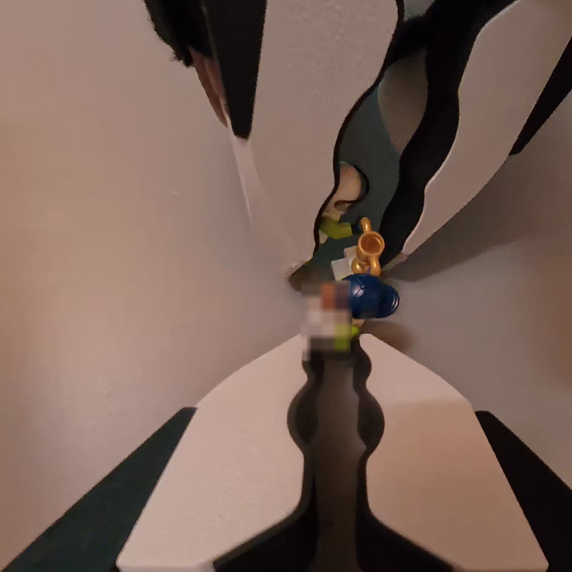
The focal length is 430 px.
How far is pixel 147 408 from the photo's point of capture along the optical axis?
0.466ft

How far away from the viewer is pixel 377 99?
19.3 centimetres

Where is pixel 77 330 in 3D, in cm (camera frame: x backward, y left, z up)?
(-15.0, 6.7, -1.7)

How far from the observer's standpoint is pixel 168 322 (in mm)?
153

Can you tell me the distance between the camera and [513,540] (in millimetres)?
56

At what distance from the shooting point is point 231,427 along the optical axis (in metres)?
0.09

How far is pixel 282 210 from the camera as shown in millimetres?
120

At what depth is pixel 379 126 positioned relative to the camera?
0.19 m

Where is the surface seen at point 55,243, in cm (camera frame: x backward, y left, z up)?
(-16.0, 7.5, 1.1)

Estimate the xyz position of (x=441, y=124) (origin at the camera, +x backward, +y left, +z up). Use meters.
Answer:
(-0.122, -0.043, 0.042)

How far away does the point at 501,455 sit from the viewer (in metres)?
0.07

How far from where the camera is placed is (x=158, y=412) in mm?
142
